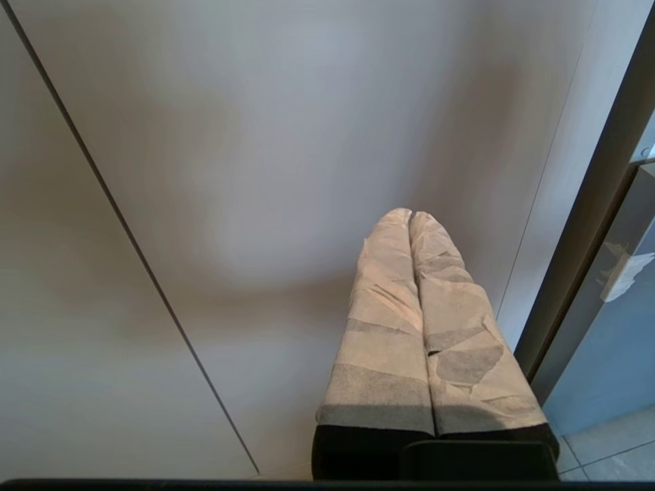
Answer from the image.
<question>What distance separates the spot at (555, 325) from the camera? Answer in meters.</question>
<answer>0.724</answer>
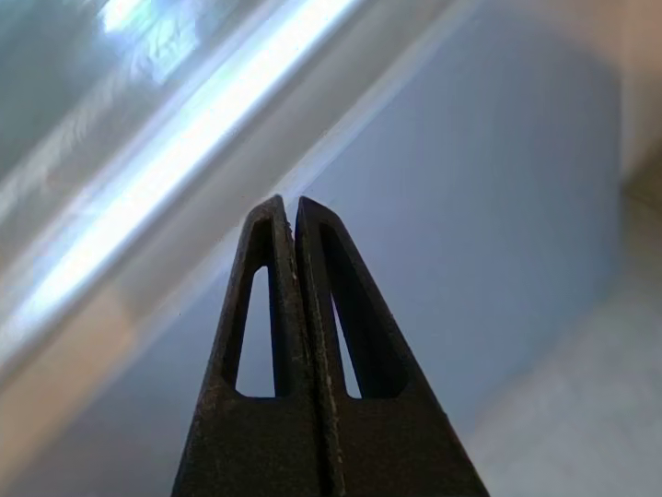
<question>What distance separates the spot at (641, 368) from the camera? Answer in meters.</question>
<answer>0.944</answer>
